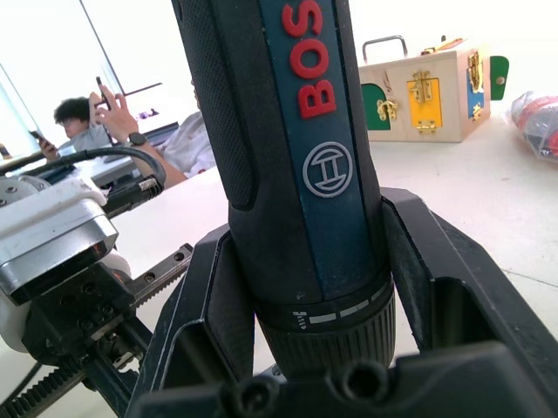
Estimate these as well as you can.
Check if pixel <119, 347> is closer to camera than pixel <361, 129>.
a: No
b: Yes
a
How far does pixel <301, 256> lie from the point of view of this shot?
a: 13.5 centimetres
b: 7.3 centimetres
c: 4.0 centimetres
d: 24.9 centimetres
b
Pixel <286, 305> is it farther from camera than pixel <110, 302>?
a: No
b: Yes
a
Depth to pixel <269, 269>, please.
a: 14.1 centimetres
b: 7.6 centimetres
b
Give me the range from the camera to pixel <240, 230>.
a: 4.1 centimetres
b: 14.4 centimetres
c: 7.6 centimetres
d: 27.1 centimetres
c
